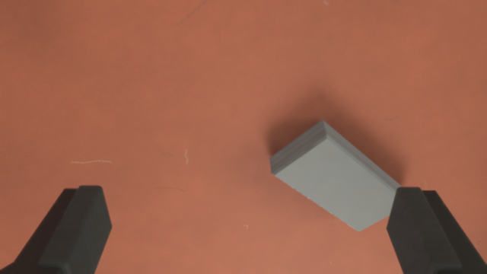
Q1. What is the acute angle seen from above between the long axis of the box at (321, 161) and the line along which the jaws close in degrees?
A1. 45

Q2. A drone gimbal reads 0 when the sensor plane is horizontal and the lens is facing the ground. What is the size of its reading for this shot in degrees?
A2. 42

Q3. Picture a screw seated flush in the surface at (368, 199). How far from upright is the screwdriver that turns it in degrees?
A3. 0

